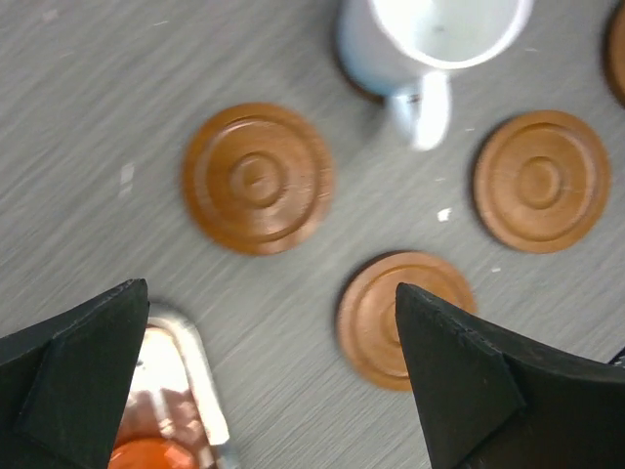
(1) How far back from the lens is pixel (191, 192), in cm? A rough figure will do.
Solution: Around 30 centimetres.
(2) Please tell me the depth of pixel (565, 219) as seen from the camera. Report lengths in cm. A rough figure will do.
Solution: Around 35 centimetres.
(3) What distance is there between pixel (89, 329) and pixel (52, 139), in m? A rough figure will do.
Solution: Around 0.25 metres.
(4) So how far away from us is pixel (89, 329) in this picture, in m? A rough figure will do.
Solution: Around 0.10 metres.
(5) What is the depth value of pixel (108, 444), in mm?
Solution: Around 110 millimetres.
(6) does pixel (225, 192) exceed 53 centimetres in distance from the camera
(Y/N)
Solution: N.
